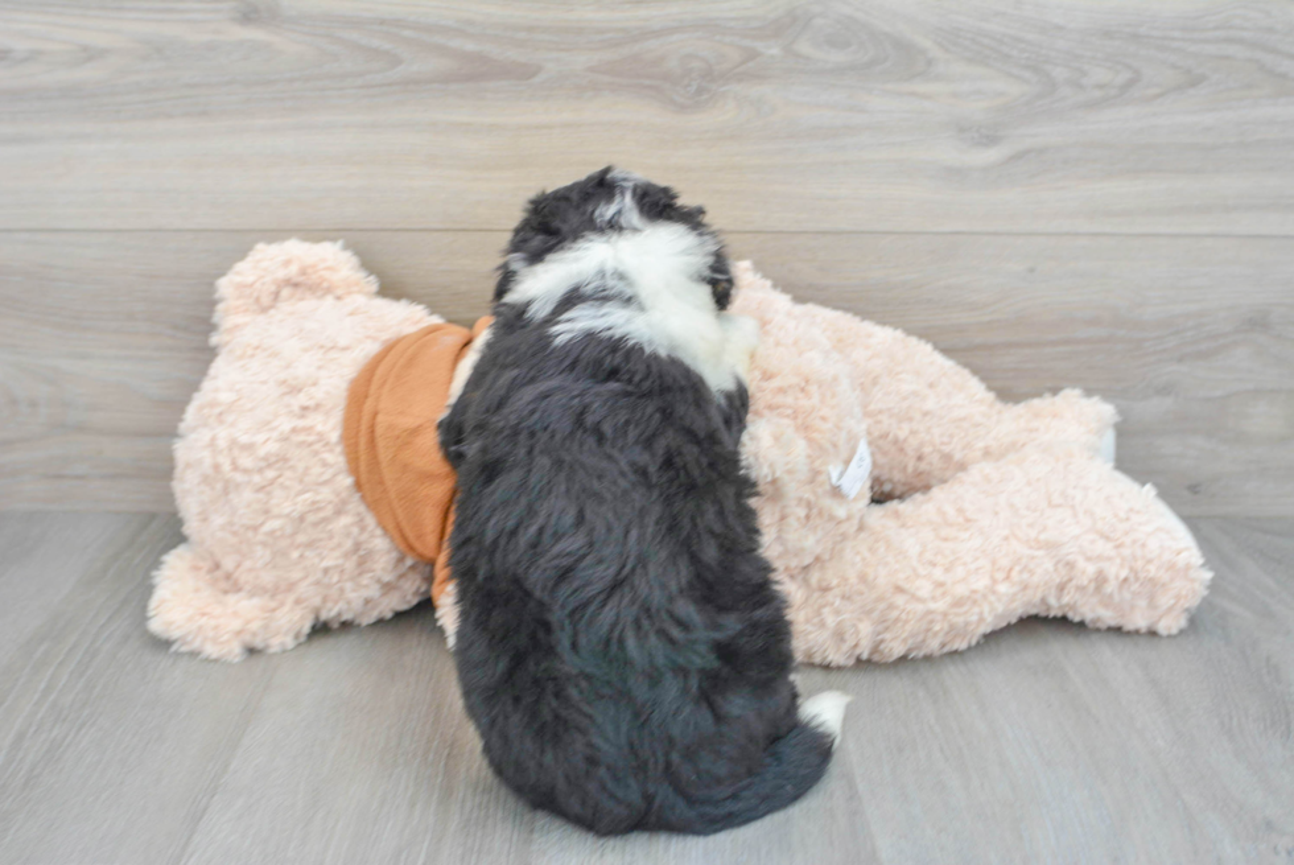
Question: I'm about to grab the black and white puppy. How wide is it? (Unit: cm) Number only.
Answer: 12.3

